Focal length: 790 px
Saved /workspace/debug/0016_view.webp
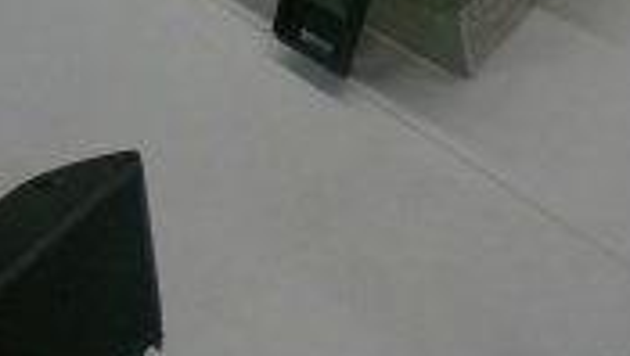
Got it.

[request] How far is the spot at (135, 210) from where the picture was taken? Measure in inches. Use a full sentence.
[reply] From the look of it, the spot at (135, 210) is 3.6 inches from the camera.
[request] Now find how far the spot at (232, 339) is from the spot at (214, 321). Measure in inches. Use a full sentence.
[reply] Measured point to point, the spot at (214, 321) and the spot at (232, 339) are 0.3 inches apart.
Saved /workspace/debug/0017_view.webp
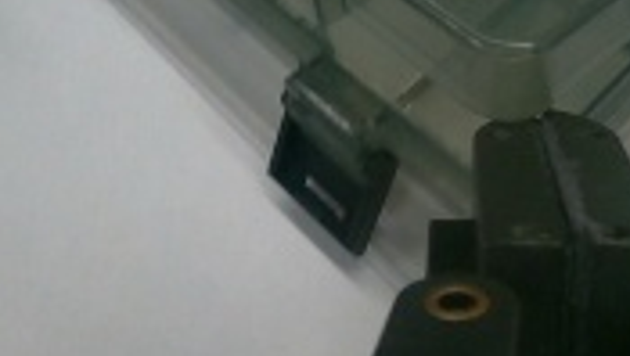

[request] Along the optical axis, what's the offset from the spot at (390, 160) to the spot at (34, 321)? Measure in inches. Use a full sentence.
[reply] The spot at (34, 321) is farther from the camera than the spot at (390, 160) by 1.5 inches.
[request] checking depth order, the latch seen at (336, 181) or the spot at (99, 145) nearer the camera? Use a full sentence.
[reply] Between the latch seen at (336, 181) and the spot at (99, 145), the lens is nearest to the latch seen at (336, 181).
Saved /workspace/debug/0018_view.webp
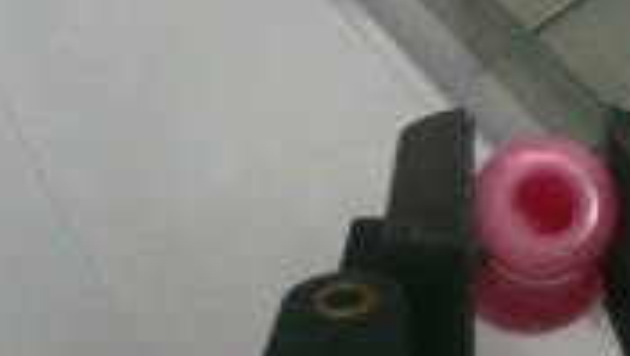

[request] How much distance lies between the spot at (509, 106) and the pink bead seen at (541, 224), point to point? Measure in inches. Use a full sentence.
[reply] The direct distance between the spot at (509, 106) and the pink bead seen at (541, 224) works out to 4.4 inches.
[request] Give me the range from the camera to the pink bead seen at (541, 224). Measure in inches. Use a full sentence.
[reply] The camera is separated from the pink bead seen at (541, 224) by 3.6 inches.
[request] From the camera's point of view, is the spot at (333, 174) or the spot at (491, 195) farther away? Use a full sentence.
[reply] Seen from the camera, of the spot at (491, 195) and the spot at (333, 174) the further one is the spot at (333, 174).
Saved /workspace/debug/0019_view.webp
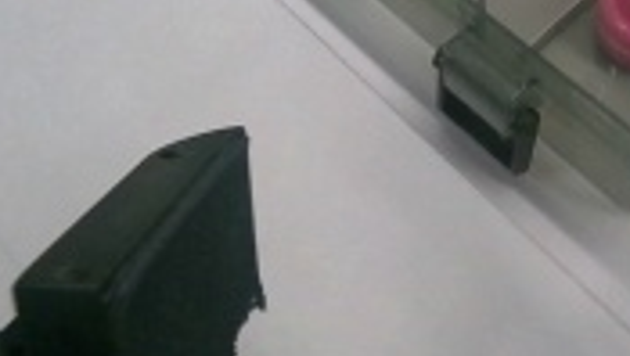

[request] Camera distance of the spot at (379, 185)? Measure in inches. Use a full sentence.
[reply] From the lens, the spot at (379, 185) is about 7.5 inches away.
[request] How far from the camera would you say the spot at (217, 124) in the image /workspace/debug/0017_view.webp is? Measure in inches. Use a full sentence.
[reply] The camera sees the spot at (217, 124) in the image /workspace/debug/0017_view.webp at a depth of 7.4 inches.
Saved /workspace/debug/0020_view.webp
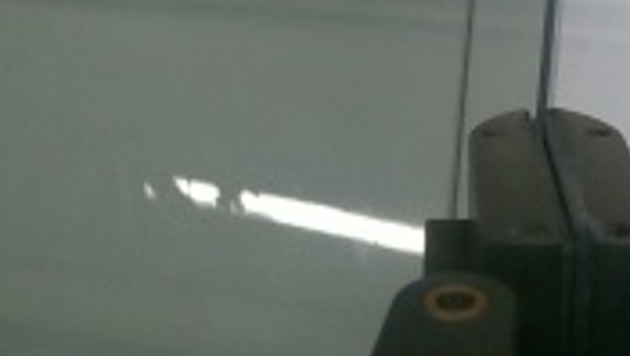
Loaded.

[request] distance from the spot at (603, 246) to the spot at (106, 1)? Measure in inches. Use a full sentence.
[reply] As the crow flies, the spot at (603, 246) to the spot at (106, 1) is 6.5 inches.
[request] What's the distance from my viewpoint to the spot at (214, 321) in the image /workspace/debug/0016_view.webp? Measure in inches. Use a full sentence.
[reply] Looking through the camera, the spot at (214, 321) in the image /workspace/debug/0016_view.webp is about 7.8 inches away.
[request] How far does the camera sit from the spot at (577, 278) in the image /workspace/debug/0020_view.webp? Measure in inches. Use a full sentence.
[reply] The spot at (577, 278) in the image /workspace/debug/0020_view.webp has a depth from the camera of 3.0 inches.
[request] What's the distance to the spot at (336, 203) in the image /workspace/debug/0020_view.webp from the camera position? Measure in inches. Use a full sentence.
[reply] The spot at (336, 203) in the image /workspace/debug/0020_view.webp has a depth from the camera of 6.5 inches.
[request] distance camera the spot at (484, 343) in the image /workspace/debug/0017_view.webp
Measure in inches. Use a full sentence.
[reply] From the look of it, the spot at (484, 343) in the image /workspace/debug/0017_view.webp is 2.6 inches from the camera.
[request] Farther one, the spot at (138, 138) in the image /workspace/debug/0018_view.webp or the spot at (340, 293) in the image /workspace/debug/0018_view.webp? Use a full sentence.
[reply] Given the spot at (138, 138) in the image /workspace/debug/0018_view.webp and the spot at (340, 293) in the image /workspace/debug/0018_view.webp, the farther one from the lens is the spot at (138, 138) in the image /workspace/debug/0018_view.webp.
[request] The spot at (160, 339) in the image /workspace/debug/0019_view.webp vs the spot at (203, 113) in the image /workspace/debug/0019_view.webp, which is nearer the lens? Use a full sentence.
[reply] Looking at the spot at (160, 339) in the image /workspace/debug/0019_view.webp and the spot at (203, 113) in the image /workspace/debug/0019_view.webp, the camera sits closer to the spot at (160, 339) in the image /workspace/debug/0019_view.webp.
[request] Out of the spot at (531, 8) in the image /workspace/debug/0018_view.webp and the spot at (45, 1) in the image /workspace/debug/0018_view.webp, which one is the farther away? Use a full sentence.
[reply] Between the spot at (531, 8) in the image /workspace/debug/0018_view.webp and the spot at (45, 1) in the image /workspace/debug/0018_view.webp, the more distant from the lens is the spot at (45, 1) in the image /workspace/debug/0018_view.webp.
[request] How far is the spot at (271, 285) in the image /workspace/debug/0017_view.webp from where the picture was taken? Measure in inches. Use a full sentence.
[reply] The camera sees the spot at (271, 285) in the image /workspace/debug/0017_view.webp at a depth of 6.5 inches.
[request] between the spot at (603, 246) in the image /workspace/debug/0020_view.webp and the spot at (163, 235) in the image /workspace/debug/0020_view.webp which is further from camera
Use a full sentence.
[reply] Of the spot at (603, 246) in the image /workspace/debug/0020_view.webp and the spot at (163, 235) in the image /workspace/debug/0020_view.webp, the one with the larger depth is the spot at (163, 235) in the image /workspace/debug/0020_view.webp.
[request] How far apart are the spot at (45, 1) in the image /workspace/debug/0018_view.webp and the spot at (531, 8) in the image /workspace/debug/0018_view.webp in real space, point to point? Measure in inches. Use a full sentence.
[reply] From the spot at (45, 1) in the image /workspace/debug/0018_view.webp to the spot at (531, 8) in the image /workspace/debug/0018_view.webp it is 5.9 inches.
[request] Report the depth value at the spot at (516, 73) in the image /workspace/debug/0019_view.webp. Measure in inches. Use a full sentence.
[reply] The estimated depth of the spot at (516, 73) in the image /workspace/debug/0019_view.webp from the camera is 6.0 inches.
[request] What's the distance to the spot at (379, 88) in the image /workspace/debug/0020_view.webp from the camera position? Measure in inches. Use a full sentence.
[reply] From the look of it, the spot at (379, 88) in the image /workspace/debug/0020_view.webp is 6.8 inches from the camera.
